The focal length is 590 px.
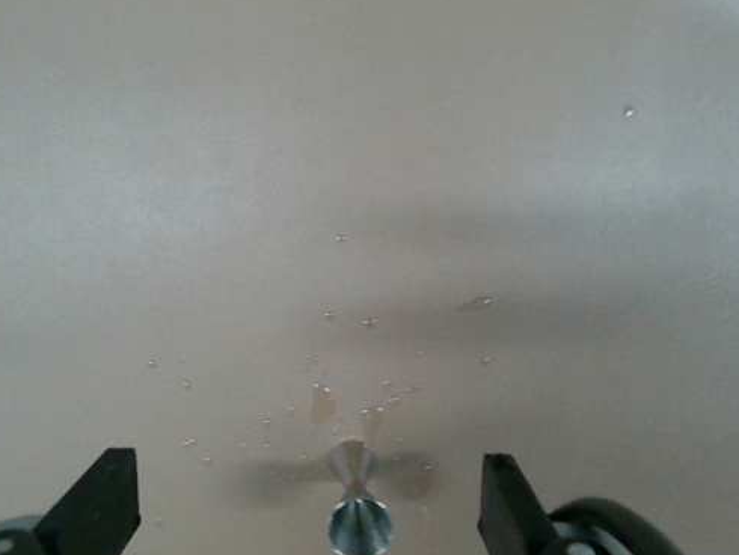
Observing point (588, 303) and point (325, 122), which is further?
point (588, 303)

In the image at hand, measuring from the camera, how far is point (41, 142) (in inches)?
19.12

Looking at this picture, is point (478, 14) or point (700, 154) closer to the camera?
point (478, 14)

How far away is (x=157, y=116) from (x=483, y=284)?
0.32m

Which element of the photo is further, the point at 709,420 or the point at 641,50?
the point at 709,420

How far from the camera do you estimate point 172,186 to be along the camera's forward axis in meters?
0.50

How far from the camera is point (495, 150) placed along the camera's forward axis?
52.5 cm

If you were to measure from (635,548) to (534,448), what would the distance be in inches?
18.55

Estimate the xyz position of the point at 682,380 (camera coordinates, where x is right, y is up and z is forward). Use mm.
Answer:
(297, -98, 567)

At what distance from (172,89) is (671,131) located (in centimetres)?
44.9

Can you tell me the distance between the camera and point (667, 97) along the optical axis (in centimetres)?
53.4

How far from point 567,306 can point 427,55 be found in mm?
261

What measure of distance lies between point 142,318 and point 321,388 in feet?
0.56

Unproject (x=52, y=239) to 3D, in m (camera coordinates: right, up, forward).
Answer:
(-0.277, 0.033, 0.496)

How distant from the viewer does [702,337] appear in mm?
564

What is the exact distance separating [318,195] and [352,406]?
194 mm

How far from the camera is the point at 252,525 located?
0.54 metres

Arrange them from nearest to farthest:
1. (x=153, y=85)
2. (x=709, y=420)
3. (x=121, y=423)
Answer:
(x=153, y=85) → (x=121, y=423) → (x=709, y=420)

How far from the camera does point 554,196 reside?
0.54 meters

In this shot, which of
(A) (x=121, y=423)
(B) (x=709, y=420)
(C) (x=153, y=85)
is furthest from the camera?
(B) (x=709, y=420)

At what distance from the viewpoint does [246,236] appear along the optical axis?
0.51m

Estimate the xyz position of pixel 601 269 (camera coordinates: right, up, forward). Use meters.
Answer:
(0.213, 0.008, 0.546)

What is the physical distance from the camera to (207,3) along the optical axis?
1.594 ft
